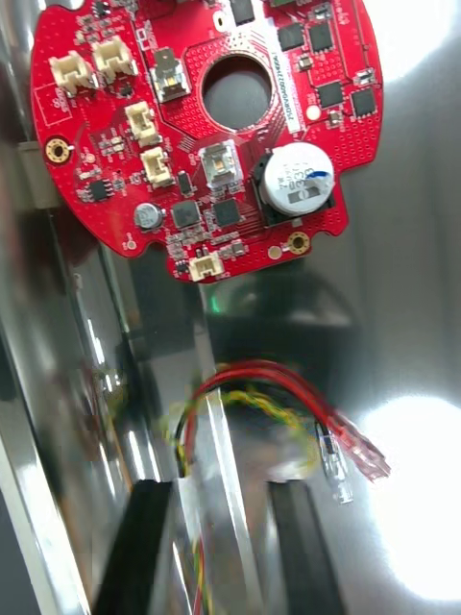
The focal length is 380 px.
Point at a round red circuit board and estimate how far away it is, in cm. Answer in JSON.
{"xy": [206, 135], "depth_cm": 9.8}
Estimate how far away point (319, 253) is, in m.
0.110
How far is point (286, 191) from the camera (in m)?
0.085
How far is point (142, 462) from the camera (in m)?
0.132
